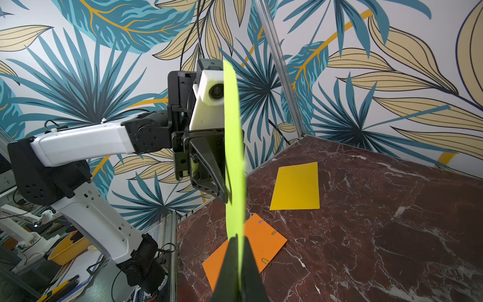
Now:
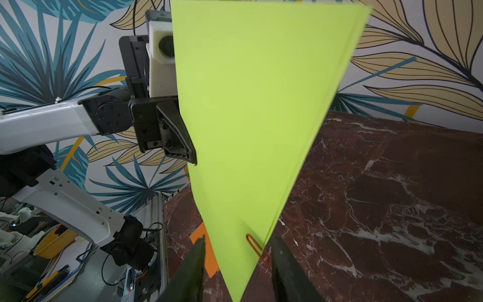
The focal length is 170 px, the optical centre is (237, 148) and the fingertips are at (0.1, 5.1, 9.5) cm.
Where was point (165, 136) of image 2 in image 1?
[194, 168]
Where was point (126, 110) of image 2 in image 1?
[164, 135]
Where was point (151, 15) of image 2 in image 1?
[203, 64]
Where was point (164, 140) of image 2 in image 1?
[193, 172]
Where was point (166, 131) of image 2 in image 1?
[196, 164]
